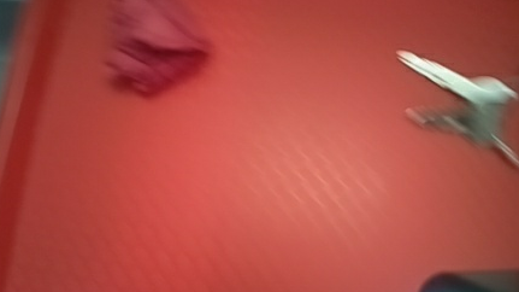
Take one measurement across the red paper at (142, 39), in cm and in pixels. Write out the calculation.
Physical span ≈ 5.3 cm
Edges: (109, 65), (183, 10)
Span in pixels = √((183 − 109)² + (65 − 10)²) = 92 px
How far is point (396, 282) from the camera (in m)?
0.212
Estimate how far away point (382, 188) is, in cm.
21.8
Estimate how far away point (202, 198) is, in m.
0.216
